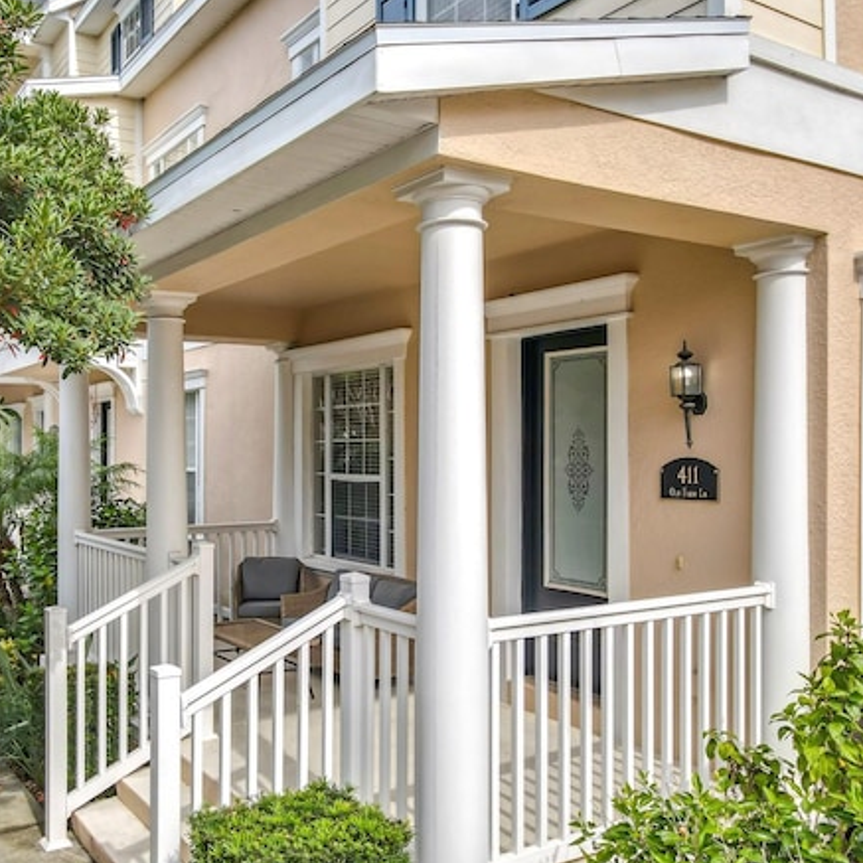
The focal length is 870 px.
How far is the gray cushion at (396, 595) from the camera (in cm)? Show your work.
Opposite edges: (370, 593), (416, 593)
Real span ≈ 30.8 cm
Span in pixels = 416 − 370 = 46 px
Depth = focal length × real span / span in pixels = 870 × 30.8 / 46 = 582.5 cm
